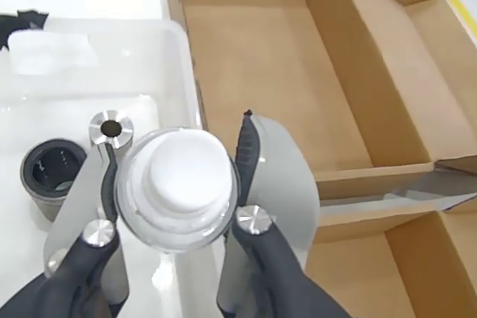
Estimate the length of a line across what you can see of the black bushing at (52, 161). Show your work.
Actual span ≈ 5.0 cm
Opposite edges: (33, 200), (64, 139)
Apparent span = √((64 - 33)² + (200 - 139)²) = 68 px
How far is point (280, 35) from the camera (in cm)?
44.4
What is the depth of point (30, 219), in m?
0.30
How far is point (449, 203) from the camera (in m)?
0.37
